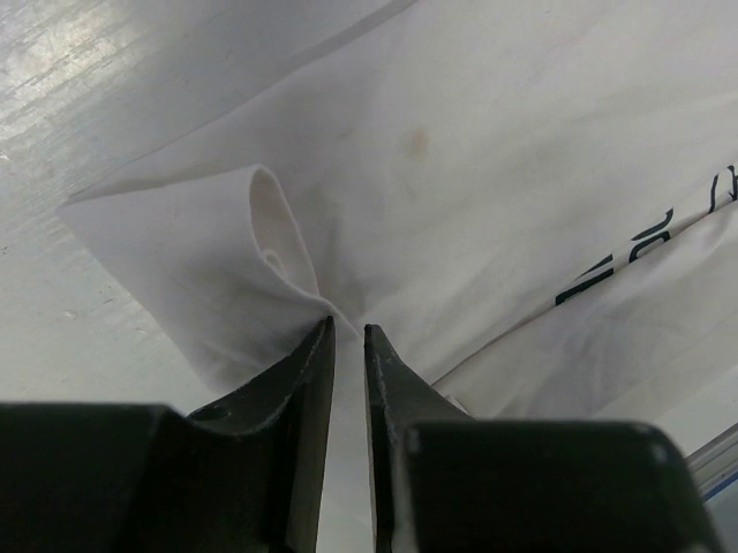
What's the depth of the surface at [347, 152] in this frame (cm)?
13.3 cm
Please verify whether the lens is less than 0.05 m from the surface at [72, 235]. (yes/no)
No
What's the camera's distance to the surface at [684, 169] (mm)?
176 mm
